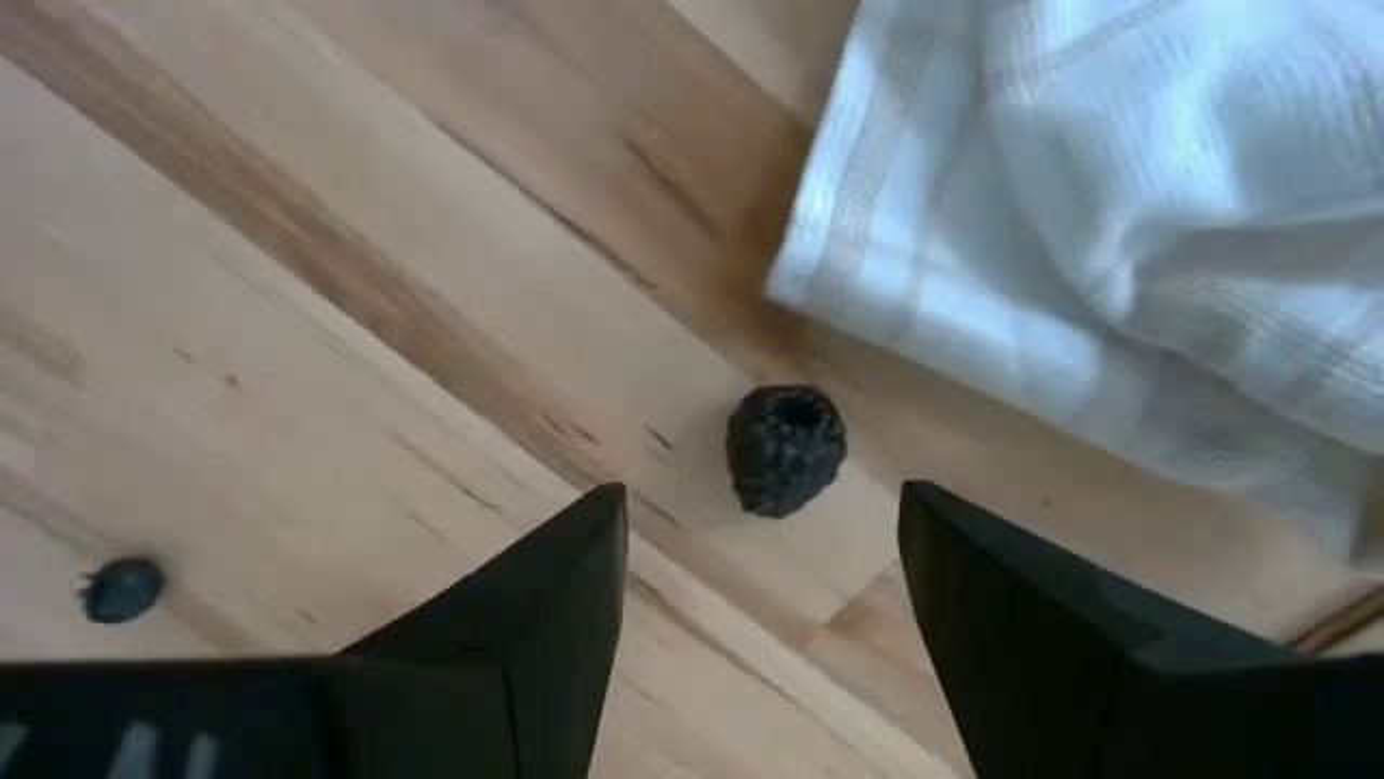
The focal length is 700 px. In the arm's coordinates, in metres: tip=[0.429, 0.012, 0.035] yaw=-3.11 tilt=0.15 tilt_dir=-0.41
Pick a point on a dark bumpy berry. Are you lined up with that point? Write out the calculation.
Dark bumpy berry: at (783, 451)
Spot straight below the gripper: (778, 462)
Offset right in the picture ≈ 0.001 m
Offset up in the picture ≈ 0.002 m
Picture right, in the arm's axes = (cos(yaw), sin(yaw)) = (cos(-3.11), sin(-3.11)) = (-1.000, -0.032)
Picture up, in the arm's axes = (-sin(yaw), cos(yaw)) = (0.032, -1.000)
Move = offset right * picture right + offset up * picture up = 0.001 * (-1.000, -0.032) + 0.002 * (0.032, -1.000) = (-0.001, -0.002) m
Target = tip + move = (0.429, 0.012) + (-0.001, -0.002) = (0.428, 0.010) m
Length of the move = sqrt((-0.001)^2 + (-0.002)^2) = 0.002 m
Lined up (within 0.02 m)? 0.002 < 0.02, so yes
